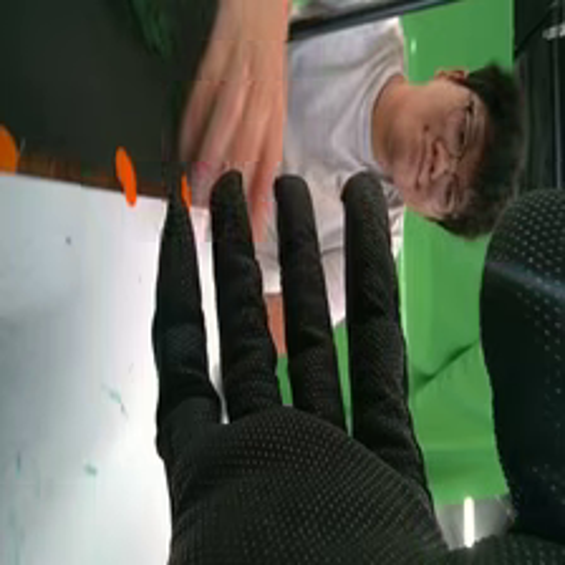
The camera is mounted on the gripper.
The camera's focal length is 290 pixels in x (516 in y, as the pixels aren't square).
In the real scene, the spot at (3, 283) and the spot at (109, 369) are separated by six centimetres, point to point.
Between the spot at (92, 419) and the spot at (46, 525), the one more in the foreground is the spot at (46, 525).
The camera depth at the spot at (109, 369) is sixteen centimetres.
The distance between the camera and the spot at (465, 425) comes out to one hundred thirty-one centimetres.
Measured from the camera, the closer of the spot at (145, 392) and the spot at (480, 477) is the spot at (145, 392).
